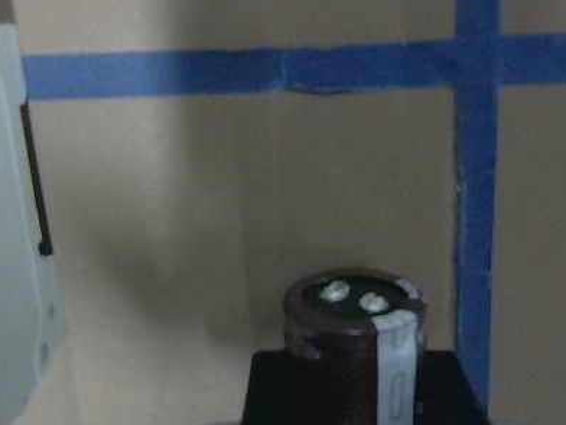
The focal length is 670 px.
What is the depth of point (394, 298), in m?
0.143
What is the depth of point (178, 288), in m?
0.160
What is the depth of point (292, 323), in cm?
13.8
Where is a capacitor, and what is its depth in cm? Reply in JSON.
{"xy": [355, 323], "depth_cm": 13.4}
